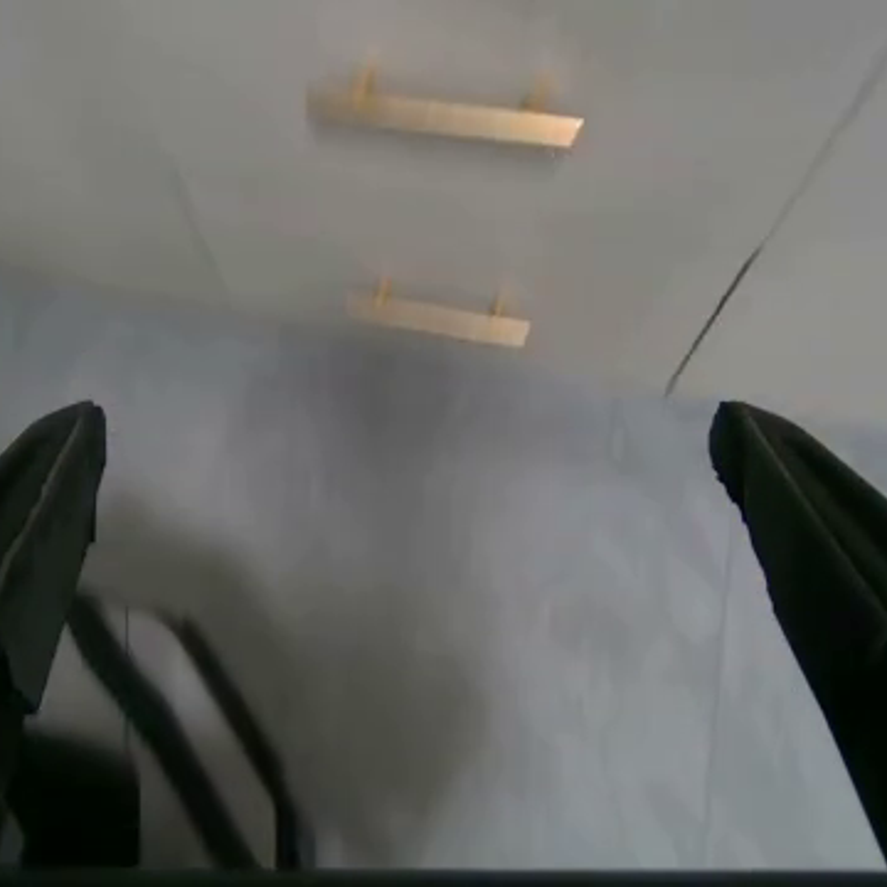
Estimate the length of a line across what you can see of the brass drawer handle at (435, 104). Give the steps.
Actual size: about 14.2 cm
Edges: (314, 91), (583, 122)
Size in pixels = sqrt((583 - 314)^2 + (122 - 91)^2) = 271 px
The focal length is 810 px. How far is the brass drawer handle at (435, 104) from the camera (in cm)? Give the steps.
Depth = focal length * actual size / size in pixels = 810 * 14.2 / 271 = 42.4 cm
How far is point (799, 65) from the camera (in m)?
0.35
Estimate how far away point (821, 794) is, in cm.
66.2
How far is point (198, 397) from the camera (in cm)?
83.7
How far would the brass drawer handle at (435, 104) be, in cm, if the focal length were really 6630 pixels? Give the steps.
Depth = focal length * actual size / size in pixels = 6630 * 14.2 / 271 = 347.4 cm
